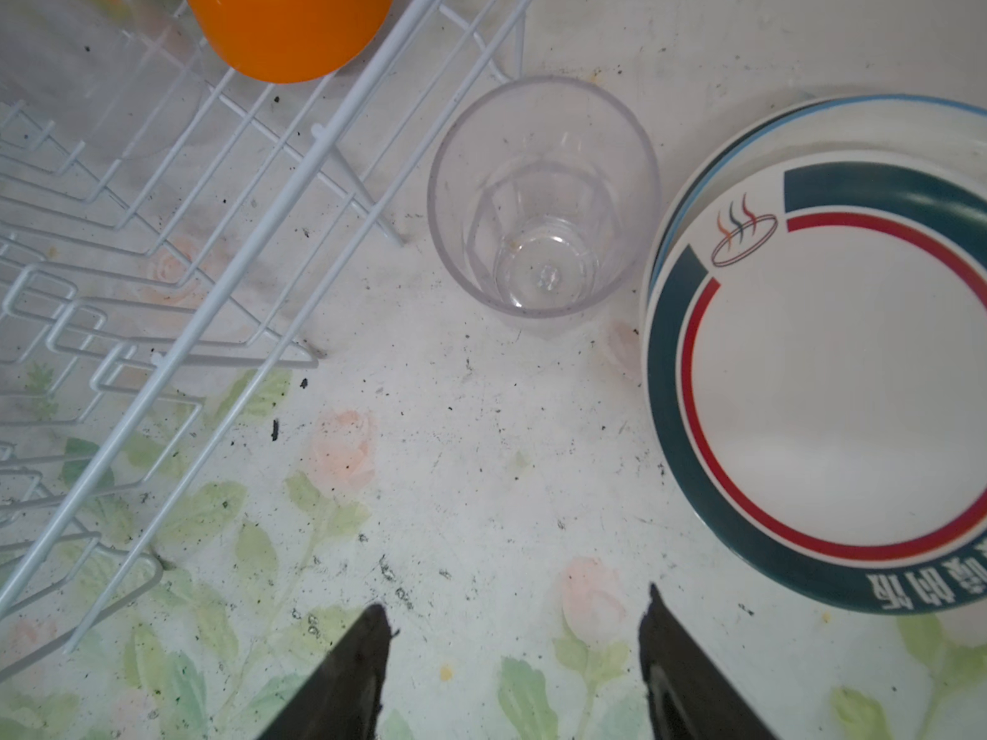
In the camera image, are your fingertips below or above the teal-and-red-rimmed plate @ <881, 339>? Below
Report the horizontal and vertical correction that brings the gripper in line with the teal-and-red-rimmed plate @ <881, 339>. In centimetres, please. Right: 16.8 centimetres, up: 2.1 centimetres
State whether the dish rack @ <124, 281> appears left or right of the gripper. Left
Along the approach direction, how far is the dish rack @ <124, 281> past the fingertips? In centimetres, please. 20.4 centimetres
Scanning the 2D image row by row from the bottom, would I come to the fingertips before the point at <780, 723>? No
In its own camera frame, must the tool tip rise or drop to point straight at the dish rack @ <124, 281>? Up
